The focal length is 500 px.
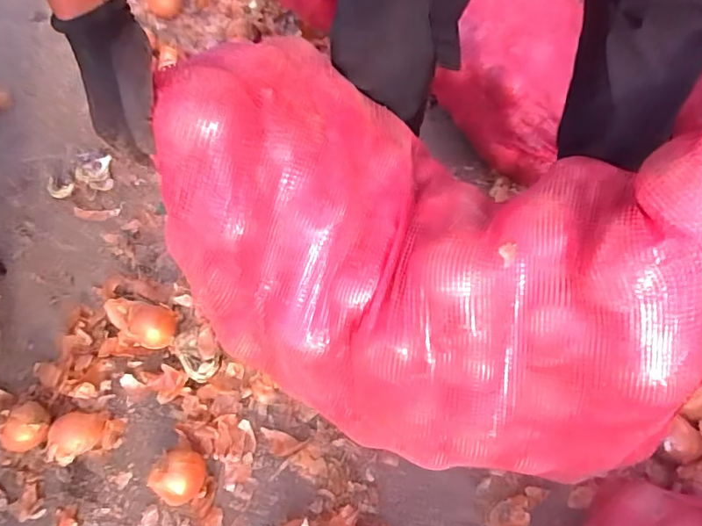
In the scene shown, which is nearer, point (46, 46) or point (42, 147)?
point (42, 147)

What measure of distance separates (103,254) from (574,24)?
41.64 inches

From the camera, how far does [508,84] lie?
0.950 metres

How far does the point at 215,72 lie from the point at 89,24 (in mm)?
98

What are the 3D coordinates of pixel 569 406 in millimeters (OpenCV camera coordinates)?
(220, 144, 489)

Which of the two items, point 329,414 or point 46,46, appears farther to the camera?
point 46,46

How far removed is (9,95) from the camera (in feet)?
4.371

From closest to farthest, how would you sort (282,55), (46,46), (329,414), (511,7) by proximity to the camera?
(282,55), (329,414), (511,7), (46,46)

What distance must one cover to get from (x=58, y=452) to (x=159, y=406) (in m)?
0.167

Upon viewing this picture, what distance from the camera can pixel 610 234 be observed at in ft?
1.366

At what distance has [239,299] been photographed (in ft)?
1.782

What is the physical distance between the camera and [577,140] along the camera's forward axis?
56.8cm

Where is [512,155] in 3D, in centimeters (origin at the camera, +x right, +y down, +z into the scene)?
(32.9, -21.5, 101.0)

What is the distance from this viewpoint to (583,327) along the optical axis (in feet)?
1.465

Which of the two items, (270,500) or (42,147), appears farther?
(42,147)

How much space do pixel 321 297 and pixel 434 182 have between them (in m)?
0.201

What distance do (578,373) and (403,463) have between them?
0.450 meters

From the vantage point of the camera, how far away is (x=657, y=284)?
402 mm

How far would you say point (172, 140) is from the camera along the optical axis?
1.466 feet

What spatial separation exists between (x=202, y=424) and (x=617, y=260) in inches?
28.10

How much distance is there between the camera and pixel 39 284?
1057mm

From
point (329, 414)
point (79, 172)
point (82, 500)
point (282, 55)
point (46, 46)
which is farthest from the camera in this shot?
point (46, 46)

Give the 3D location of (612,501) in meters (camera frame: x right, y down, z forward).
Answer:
(0.375, 0.343, 0.689)
